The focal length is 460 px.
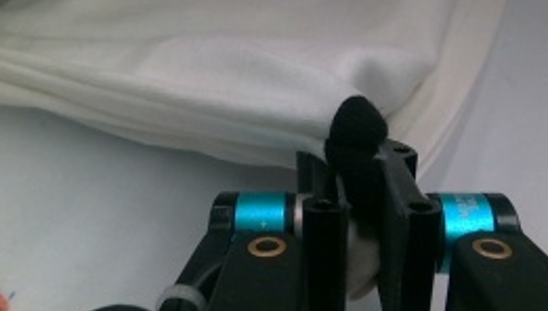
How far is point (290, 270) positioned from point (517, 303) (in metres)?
0.031

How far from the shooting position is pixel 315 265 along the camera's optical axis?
0.079 meters

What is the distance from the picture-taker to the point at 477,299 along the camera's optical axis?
0.203 feet

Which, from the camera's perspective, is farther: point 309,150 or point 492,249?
point 309,150

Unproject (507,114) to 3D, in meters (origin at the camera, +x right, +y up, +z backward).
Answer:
(0.076, 0.013, -0.143)

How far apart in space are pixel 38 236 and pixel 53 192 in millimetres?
13

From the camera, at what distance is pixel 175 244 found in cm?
12.4

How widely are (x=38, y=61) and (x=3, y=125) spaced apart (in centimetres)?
4.7

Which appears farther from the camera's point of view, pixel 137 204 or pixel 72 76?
pixel 137 204

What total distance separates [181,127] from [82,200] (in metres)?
0.046

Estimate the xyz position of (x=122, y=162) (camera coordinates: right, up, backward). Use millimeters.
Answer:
(-44, -2, -139)

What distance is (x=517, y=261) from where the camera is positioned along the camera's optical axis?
6.6cm

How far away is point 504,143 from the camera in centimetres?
13.7

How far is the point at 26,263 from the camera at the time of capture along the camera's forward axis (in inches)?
4.85

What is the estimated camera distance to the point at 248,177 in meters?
0.123

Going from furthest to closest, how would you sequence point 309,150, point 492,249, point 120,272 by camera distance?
point 120,272 > point 309,150 > point 492,249

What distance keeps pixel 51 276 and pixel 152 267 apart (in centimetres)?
2.5

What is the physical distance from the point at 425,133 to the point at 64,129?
0.110 meters

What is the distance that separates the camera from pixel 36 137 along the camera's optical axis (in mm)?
145

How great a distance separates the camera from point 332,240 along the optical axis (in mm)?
78

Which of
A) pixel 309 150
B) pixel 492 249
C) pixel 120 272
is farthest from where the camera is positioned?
pixel 120 272

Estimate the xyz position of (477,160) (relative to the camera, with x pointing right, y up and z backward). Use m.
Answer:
(0.062, -0.002, -0.133)

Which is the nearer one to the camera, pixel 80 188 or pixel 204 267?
pixel 204 267
